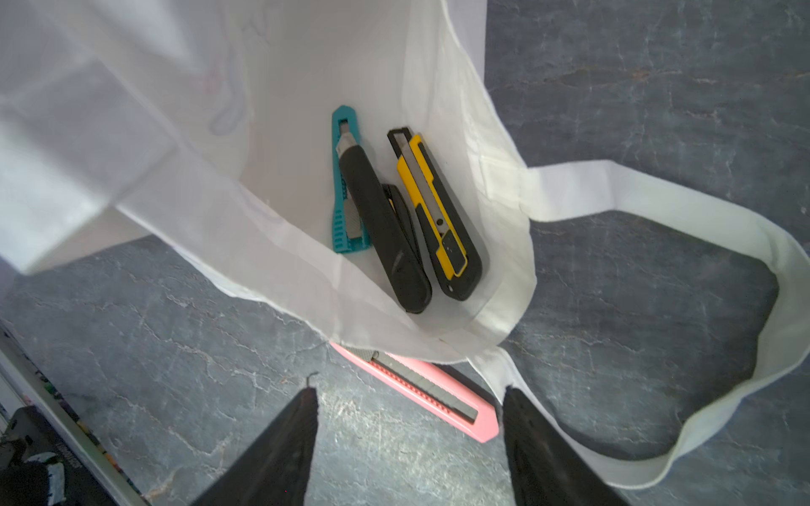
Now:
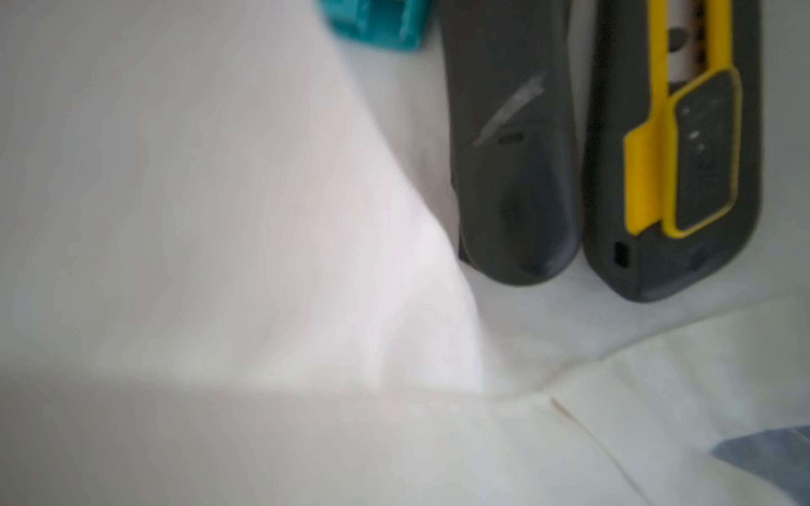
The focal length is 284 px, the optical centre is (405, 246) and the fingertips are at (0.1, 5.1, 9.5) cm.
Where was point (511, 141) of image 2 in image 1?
[399, 270]
